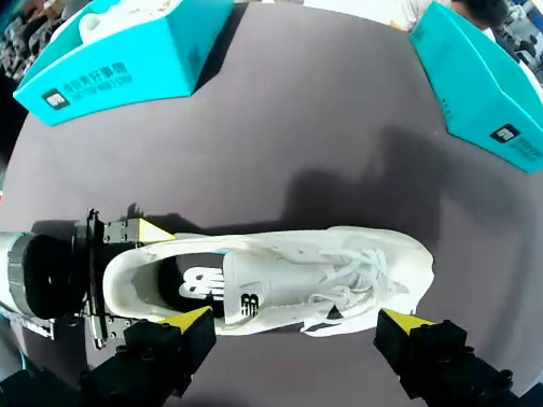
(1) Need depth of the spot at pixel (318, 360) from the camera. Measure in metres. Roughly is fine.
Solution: 0.20 m from the camera.
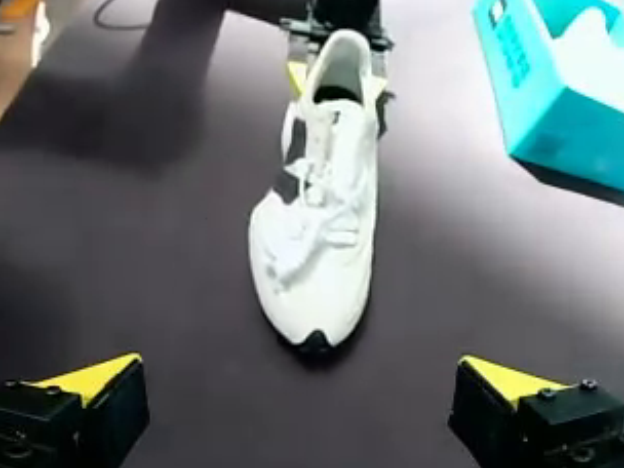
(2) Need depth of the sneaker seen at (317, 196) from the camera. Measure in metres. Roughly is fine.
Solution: 0.35 m from the camera.
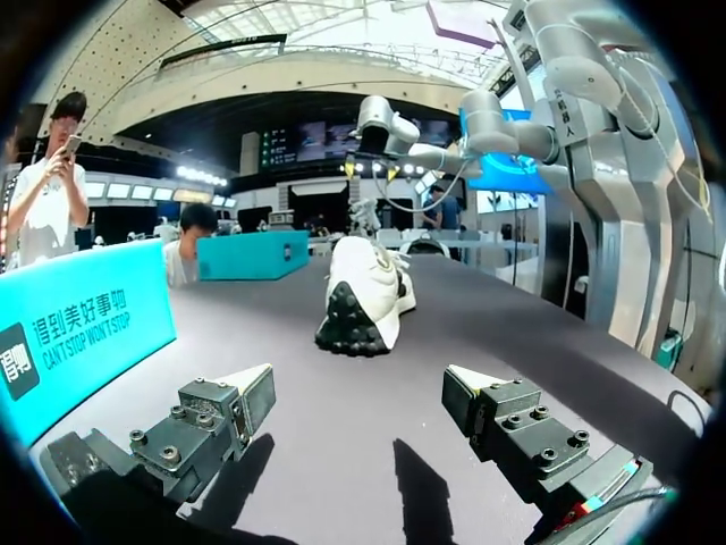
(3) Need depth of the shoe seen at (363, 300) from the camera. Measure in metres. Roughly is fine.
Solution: 0.24 m from the camera.
